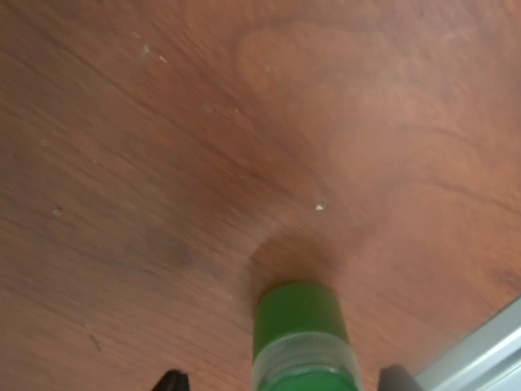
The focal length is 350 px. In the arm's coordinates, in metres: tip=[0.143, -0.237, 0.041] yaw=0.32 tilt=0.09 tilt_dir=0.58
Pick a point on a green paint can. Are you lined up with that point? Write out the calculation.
Green paint can: pixel (303, 362)
Spot straight below the gripper: (286, 349)
Gap right in the picture ≈ 0.005 m
Gap up in the picture ≈ -0.002 m
Picture right, in the arm's axes = (cos(yaw), sin(yaw)) = (cos(0.32), sin(0.32)) = (0.949, 0.315)
Picture up, in the arm's axes = (-sin(yaw), cos(yaw)) = (-0.315, 0.949)
Move = gap right · picture right + gap up · picture up = 0.005 · (0.949, 0.315) + (-0.002) · (-0.315, 0.949) = (0.005, 0.000) m
Goal = tip + move = (0.143, -0.237) + (0.005, 0.000) = (0.148, -0.237) m
Distance to move = √(0.005² + 0.000²) = 0.005 m
Lined up (within 0.02 m)? 0.005 < 0.02, so yes
